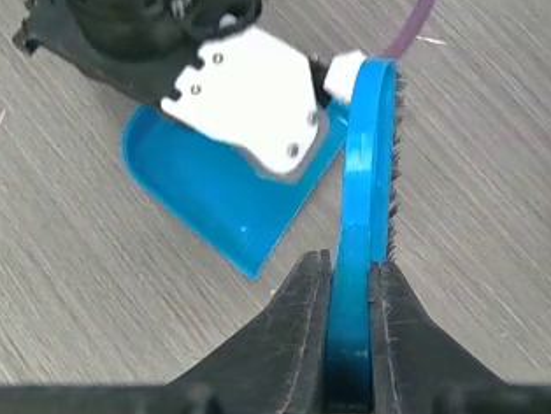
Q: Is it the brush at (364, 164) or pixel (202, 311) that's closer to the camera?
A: The brush at (364, 164).
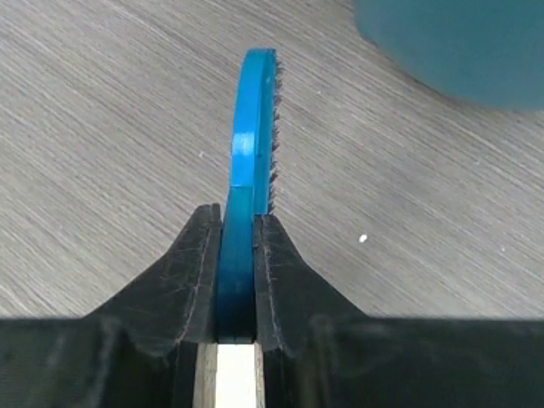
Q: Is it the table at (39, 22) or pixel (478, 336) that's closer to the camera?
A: Pixel (478, 336).
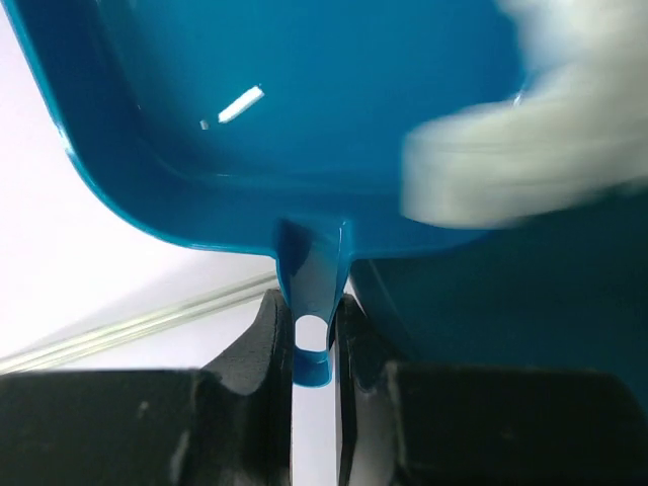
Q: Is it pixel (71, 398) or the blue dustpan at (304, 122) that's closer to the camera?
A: Pixel (71, 398).
